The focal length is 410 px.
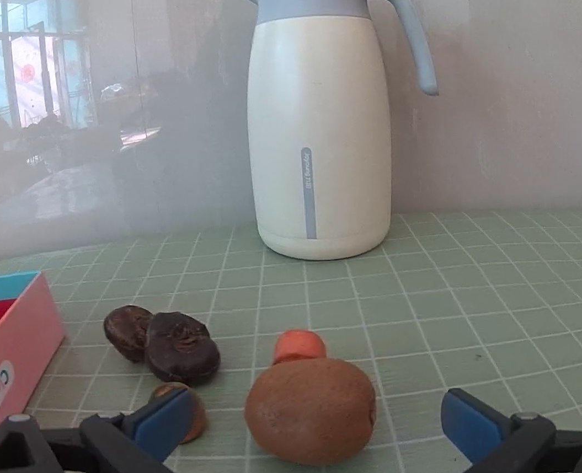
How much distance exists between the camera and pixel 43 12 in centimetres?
38.7

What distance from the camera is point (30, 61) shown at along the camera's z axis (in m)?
0.41

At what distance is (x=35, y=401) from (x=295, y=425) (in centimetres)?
18.9

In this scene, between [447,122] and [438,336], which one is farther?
[447,122]

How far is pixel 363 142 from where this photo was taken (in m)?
0.33

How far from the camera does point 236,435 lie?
0.631ft

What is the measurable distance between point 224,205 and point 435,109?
26.7 centimetres

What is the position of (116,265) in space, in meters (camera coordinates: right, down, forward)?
(-0.179, 0.025, 0.394)

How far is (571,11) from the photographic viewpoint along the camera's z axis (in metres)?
0.37

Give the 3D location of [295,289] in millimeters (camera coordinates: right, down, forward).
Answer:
(4, 42, 323)

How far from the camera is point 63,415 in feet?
0.68

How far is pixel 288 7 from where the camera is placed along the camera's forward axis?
29.8cm

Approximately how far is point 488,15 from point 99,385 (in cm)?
52.0

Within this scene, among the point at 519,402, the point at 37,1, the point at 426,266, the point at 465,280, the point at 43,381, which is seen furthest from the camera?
the point at 37,1

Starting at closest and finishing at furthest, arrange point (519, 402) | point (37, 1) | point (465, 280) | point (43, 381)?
1. point (519, 402)
2. point (43, 381)
3. point (465, 280)
4. point (37, 1)

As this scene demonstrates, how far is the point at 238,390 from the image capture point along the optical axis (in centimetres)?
22.3

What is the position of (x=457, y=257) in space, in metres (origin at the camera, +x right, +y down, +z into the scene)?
(0.148, 0.016, 0.346)

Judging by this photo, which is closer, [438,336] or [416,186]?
[438,336]

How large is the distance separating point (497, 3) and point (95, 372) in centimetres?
53.6

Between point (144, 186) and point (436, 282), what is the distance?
0.35 meters

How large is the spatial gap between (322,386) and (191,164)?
35.9cm

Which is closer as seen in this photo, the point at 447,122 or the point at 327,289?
the point at 327,289

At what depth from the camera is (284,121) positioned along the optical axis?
326 millimetres
